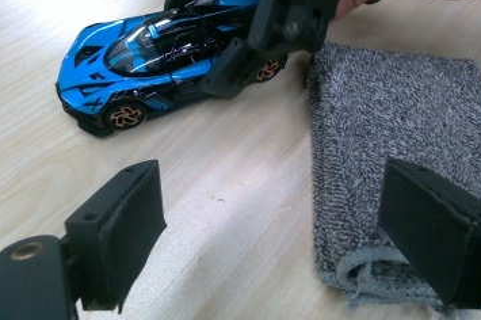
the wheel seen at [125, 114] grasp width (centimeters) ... 2
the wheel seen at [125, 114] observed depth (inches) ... 7
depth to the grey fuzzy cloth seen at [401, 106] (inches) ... 6
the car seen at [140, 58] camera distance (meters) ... 0.17
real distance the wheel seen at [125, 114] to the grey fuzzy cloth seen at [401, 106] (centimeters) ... 16
